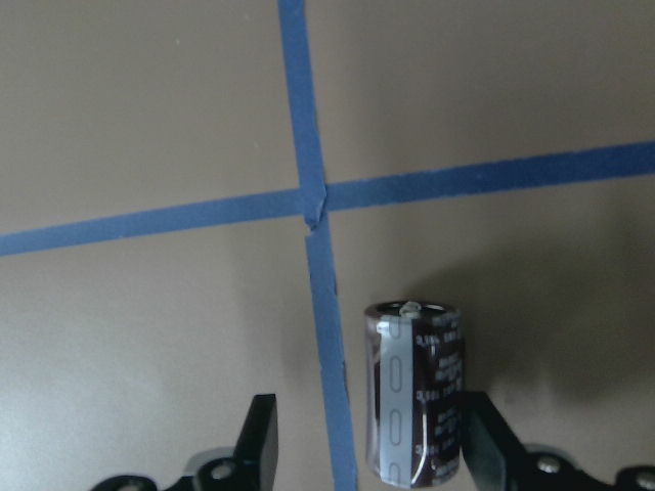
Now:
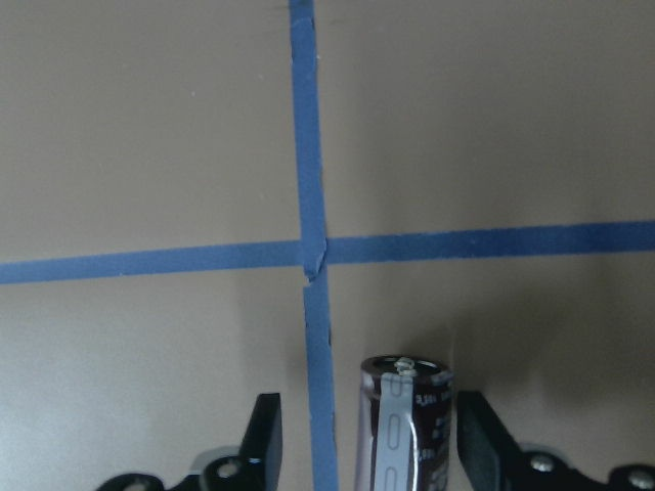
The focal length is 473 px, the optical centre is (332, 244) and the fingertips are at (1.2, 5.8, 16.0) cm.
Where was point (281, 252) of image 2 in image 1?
[280, 202]
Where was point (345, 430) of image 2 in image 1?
[356, 379]
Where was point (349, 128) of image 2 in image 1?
[342, 65]
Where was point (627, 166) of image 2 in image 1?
[642, 83]
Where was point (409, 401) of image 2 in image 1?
[409, 342]
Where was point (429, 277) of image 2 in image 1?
[434, 218]
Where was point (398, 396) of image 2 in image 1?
[398, 337]
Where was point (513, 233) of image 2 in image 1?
[520, 165]
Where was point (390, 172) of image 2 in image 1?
[388, 109]
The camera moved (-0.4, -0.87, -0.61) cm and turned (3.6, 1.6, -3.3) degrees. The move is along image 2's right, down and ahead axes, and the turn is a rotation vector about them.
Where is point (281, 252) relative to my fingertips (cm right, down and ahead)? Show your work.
Same point in image 1: (280, 202)
Lens distortion: small
Without the rotation = (280, 202) rotated by (-3.6, -1.6, 3.3) degrees = (268, 228)
Shift in y = 228 - 252 = -24 px
Pixels from centre = 228 - 244 = -16 px
Depth = (focal length * move down - pixels from centre * move ahead) / shift = (473 * (-0.87) - (-16) * (-0.61)) / (-24) = (-411.51 - 9.76) / (-24) = -421.27 / (-24) = 17.6 cm
Right of the camera = (x - centre x) * depth / focal length = (281 - 332) * 17.6 / 473 = -1.9 cm
Down from the camera = (y - centre y) * depth / focal length = (252 - 244) * 17.6 / 473 = 0.3 cm
Offset = (right, down, depth) - fingertips = (-1.9, 0.3, 17.6) - (1.2, 5.8, 16.0) = (-3.1, -5.5, 1.6) cm
Between the fingers? no
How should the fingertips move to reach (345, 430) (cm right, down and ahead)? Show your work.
Same point in image 1: (356, 379)
Lens distortion: small
Without the rotation = (356, 379) rotated by (-3.6, -1.6, 3.3) degrees = (334, 412)
Shift in y = 412 - 430 = -18 px
Pixels from centre = 412 - 244 = 168 px
Depth = (focal length * move down - pixels from centre * move ahead) / shift = (473 * (-0.87) - 168 * (-0.61)) / (-18) = (-411.51 - (-102.48)) / (-18) = -309.03 / (-18) = 17.2 cm
Right of the camera = (x - centre x) * depth / focal length = (345 - 332) * 17.2 / 473 = 0.5 cm
Down from the camera = (y - centre y) * depth / focal length = (430 - 244) * 17.2 / 473 = 6.8 cm
Offset = (right, down, depth) - fingertips = (0.5, 6.8, 17.2) - (1.2, 5.8, 16.0) = (-0.7, 1.0, 1.2) cm
Between the fingers? maybe
